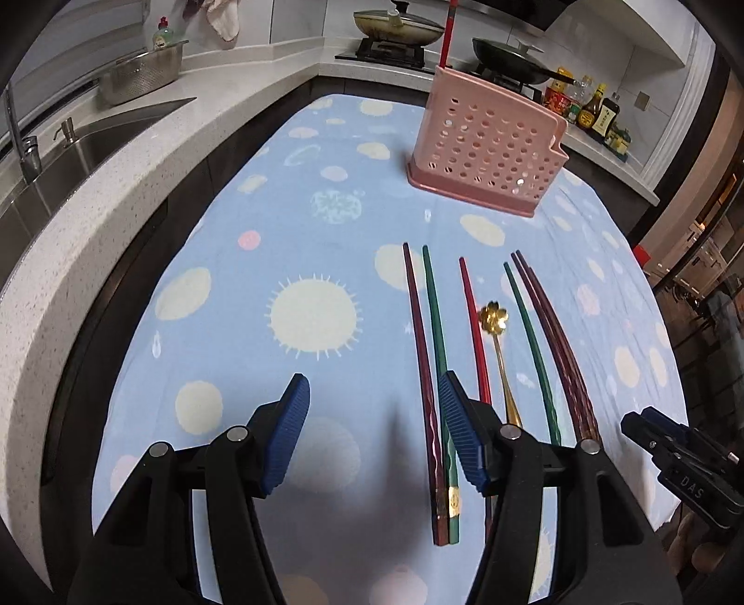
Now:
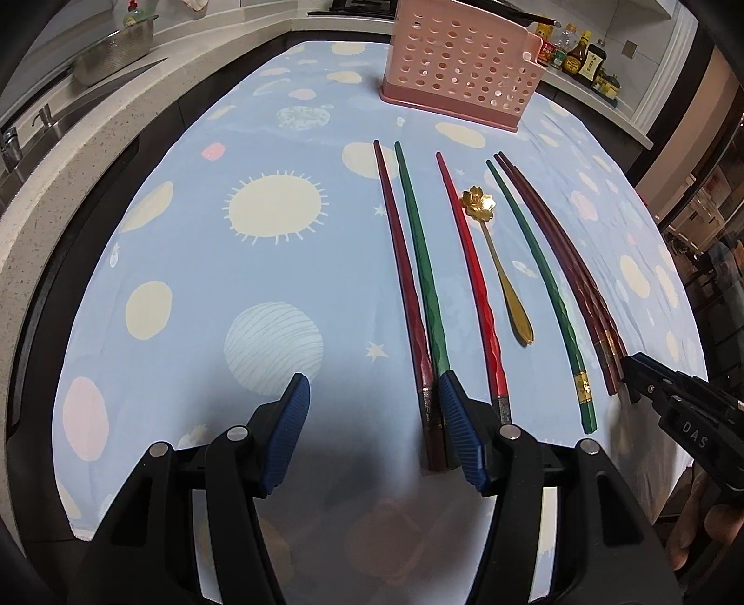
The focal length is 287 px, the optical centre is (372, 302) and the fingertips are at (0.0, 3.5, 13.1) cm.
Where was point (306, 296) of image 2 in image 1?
[345, 413]
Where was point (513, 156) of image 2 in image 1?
[529, 253]
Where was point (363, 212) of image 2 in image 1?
[394, 331]
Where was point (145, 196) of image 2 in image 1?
[179, 279]
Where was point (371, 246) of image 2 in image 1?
[400, 369]
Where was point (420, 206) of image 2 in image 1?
[442, 319]
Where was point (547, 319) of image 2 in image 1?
[540, 426]
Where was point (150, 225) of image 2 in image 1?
[192, 318]
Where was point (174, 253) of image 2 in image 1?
[220, 356]
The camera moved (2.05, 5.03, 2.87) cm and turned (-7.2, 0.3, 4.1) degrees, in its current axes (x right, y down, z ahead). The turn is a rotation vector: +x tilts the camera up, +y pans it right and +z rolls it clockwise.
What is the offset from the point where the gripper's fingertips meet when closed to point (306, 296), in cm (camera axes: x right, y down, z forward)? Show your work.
In image 1: (345, 413)
Lens distortion: too large to triangulate
Depth: about 14.2 cm
Right of the camera = (x - centre x) * depth / focal length = (306 - 372) * 14.2 / 287 = -3.3 cm
Down from the camera = (y - centre y) * depth / focal length = (296 - 302) * 14.2 / 287 = -0.3 cm
From the fingertips = (right, down, depth) - fingertips = (-3.3, -0.3, 14.2) - (0.0, 3.5, 13.1) = (-3.3, -3.8, 1.1) cm
Between the fingers? no
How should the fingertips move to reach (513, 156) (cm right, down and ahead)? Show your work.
In image 1: (529, 253)
Lens distortion: too large to triangulate
Depth: about 24.9 cm
Right of the camera: about 14.9 cm
Down from the camera: about -15.4 cm
From the fingertips = (right, down, depth) - fingertips = (14.9, -15.4, 24.9) - (0.0, 3.5, 13.1) = (14.9, -18.9, 11.8) cm
Between the fingers? no
